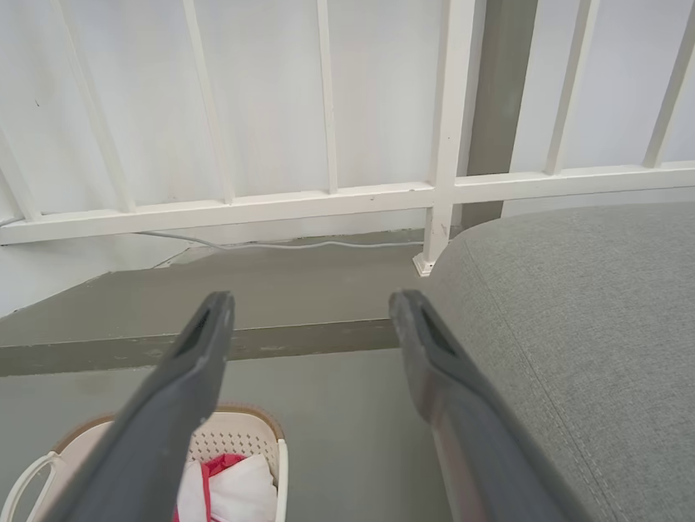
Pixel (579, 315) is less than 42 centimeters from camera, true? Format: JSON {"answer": true}
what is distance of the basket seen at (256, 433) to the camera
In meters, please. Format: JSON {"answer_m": 0.496}
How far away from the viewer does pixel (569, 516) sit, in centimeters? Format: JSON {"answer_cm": 5.9}
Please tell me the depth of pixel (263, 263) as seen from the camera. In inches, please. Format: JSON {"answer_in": 35.6}
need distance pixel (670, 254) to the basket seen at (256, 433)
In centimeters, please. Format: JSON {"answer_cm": 46.3}
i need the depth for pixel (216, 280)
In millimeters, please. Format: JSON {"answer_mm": 850}
